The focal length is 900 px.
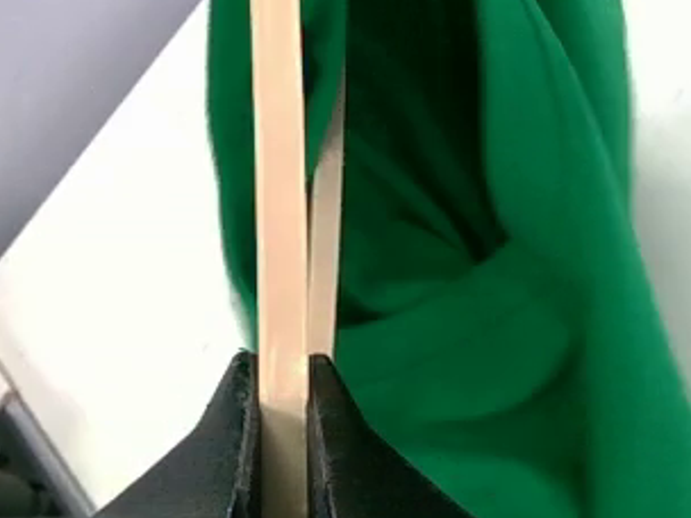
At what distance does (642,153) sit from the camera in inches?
17.55

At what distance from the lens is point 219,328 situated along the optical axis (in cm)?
54.7

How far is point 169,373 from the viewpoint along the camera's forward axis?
55.1 cm

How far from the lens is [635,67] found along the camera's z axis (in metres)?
0.47

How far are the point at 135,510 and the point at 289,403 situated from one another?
0.04 m

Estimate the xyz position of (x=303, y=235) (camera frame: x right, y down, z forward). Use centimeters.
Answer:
(-0.6, -0.3, 12.2)

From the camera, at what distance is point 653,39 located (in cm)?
47.5

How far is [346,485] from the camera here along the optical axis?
3.83 inches

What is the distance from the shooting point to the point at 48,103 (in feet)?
2.44

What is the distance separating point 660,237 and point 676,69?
0.10m

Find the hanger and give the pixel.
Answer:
[273, 35]

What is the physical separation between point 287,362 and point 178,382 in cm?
43.6

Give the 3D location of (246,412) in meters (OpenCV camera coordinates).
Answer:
(-0.014, 0.021, 0.121)

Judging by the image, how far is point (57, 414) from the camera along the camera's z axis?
590mm

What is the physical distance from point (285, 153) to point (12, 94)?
2.192 feet
